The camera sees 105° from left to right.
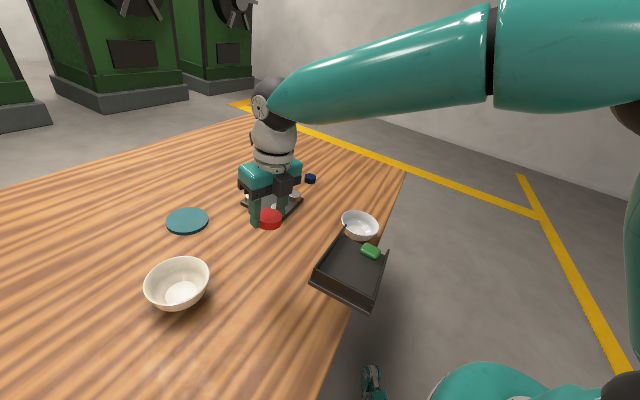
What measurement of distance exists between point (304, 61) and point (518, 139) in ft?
13.103

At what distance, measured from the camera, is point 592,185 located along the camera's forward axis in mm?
3858

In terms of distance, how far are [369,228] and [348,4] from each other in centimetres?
468.4

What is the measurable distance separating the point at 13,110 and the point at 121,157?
7.640ft

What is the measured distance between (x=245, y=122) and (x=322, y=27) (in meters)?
4.052

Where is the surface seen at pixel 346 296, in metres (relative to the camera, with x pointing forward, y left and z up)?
(0.493, -0.053, -0.192)

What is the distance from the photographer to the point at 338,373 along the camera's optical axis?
3.816 ft

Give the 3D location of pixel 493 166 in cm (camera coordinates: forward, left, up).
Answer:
(385.2, -269.6, 52.1)

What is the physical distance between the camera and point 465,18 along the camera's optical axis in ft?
0.661

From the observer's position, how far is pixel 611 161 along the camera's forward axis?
3.636 m

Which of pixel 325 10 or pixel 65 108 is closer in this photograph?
pixel 65 108

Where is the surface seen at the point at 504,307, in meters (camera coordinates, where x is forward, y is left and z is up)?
(1.667, -1.241, -0.723)

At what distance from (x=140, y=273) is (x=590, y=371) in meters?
2.281

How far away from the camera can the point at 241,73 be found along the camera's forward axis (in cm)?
437.3

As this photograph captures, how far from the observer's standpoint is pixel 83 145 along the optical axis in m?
2.224

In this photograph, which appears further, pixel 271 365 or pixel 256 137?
pixel 271 365

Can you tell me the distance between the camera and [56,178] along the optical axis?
0.761 metres

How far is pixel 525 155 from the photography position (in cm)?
404.3

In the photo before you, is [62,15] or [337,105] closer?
[337,105]

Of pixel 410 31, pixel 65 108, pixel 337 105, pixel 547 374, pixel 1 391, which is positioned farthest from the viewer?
pixel 65 108

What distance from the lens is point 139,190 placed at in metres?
0.789

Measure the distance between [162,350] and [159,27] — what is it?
3.760 meters

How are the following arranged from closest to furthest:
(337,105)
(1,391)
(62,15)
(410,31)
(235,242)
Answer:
(410,31) → (337,105) → (1,391) → (235,242) → (62,15)
